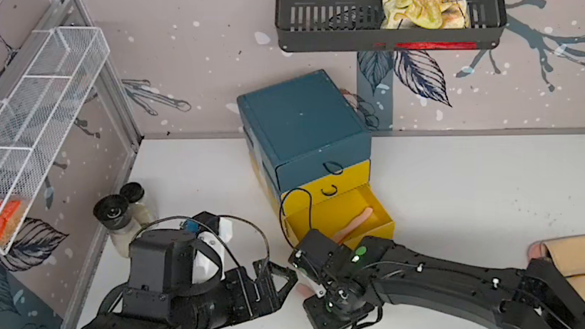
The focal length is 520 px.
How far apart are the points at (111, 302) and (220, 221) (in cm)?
17.7
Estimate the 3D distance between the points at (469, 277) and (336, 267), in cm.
20.5
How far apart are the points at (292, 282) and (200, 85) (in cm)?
66.3
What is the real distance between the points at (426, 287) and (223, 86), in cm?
78.1
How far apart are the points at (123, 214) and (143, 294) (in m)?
0.46
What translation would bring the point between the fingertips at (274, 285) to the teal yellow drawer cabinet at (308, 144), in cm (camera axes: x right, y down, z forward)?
3.2, -21.0, 17.5
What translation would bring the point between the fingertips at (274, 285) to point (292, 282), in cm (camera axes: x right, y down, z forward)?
3.1, -1.2, -4.2
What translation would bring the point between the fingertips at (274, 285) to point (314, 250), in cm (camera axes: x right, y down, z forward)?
5.8, -5.1, -1.0
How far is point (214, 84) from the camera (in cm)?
118.2
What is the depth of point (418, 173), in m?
1.15
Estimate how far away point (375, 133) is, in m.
1.29
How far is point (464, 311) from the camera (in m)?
0.58
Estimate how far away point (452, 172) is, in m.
1.16
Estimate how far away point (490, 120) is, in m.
1.26
